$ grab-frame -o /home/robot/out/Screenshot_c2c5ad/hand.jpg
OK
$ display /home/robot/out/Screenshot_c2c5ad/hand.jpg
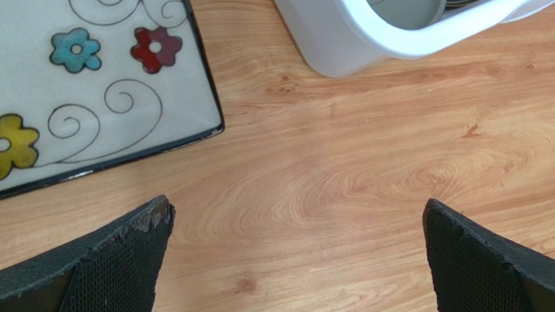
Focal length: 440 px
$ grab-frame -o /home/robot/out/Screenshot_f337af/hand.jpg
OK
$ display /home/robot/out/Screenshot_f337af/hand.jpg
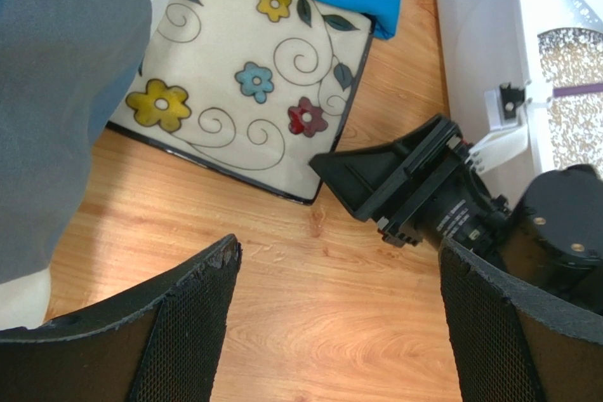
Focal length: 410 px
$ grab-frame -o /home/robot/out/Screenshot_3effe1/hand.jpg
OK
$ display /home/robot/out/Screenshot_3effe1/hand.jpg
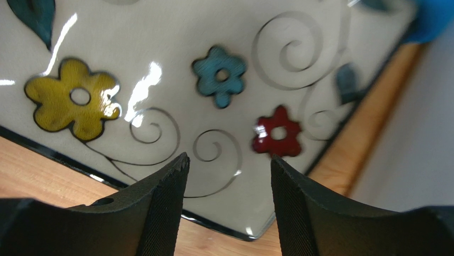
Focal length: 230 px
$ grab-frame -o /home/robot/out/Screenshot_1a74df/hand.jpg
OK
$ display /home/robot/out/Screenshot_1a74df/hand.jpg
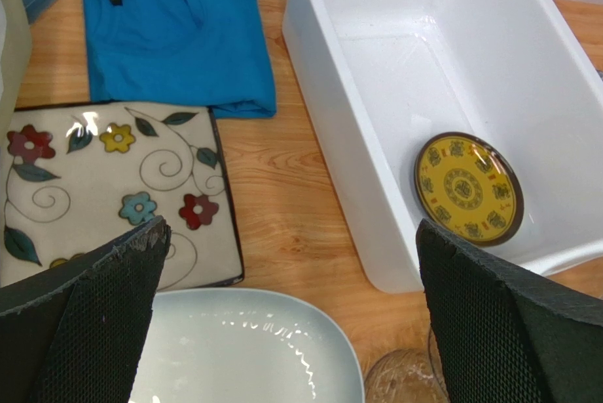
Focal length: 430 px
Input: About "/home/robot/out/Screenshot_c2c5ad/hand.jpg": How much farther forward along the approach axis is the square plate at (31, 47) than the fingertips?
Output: Close to 7.2 inches.
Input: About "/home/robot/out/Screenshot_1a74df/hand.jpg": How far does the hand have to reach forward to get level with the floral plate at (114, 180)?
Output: I'd say 7.5 inches.
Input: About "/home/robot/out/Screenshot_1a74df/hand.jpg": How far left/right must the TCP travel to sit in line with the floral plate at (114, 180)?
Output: Probably 7.2 inches to the left.
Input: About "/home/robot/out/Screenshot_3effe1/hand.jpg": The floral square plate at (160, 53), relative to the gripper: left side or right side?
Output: That's left.
